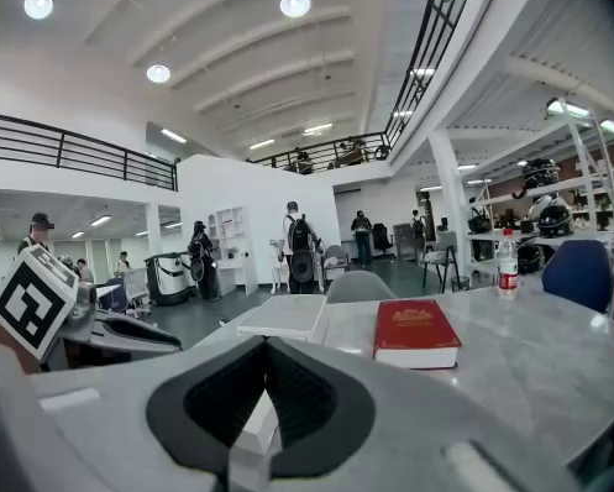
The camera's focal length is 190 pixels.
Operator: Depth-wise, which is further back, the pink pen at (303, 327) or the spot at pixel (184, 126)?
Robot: no pink pen visible
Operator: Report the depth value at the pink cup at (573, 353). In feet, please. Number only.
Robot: not found
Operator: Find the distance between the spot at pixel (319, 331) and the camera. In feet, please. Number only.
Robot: 1.5
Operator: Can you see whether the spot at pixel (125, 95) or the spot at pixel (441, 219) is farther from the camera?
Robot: spot at pixel (441, 219)
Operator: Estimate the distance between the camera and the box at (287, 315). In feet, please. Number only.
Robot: 1.6
